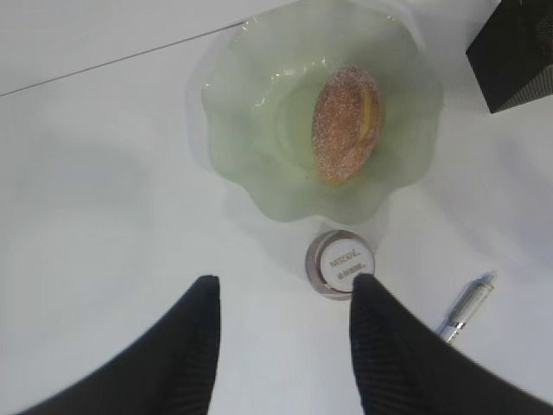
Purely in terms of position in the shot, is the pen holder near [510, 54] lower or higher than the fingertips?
Higher.
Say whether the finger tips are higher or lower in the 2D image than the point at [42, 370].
Higher.
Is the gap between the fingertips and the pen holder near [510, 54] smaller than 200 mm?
Nope.
